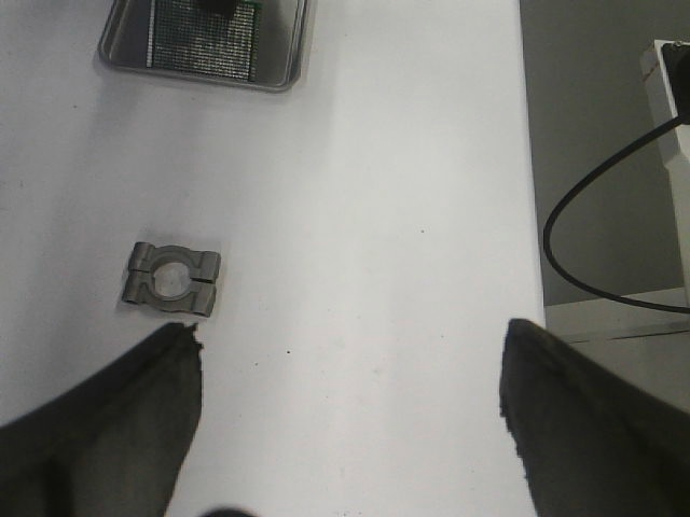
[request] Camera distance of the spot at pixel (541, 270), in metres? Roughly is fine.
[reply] approx. 0.36 m
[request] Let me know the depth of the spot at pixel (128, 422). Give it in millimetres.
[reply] approx. 81 mm
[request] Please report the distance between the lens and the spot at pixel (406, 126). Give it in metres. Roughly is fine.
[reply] approx. 0.40 m
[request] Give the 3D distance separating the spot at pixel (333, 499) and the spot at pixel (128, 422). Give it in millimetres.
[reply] approx. 244 mm
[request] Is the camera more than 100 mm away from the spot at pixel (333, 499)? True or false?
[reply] true
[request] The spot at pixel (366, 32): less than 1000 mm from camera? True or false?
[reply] true
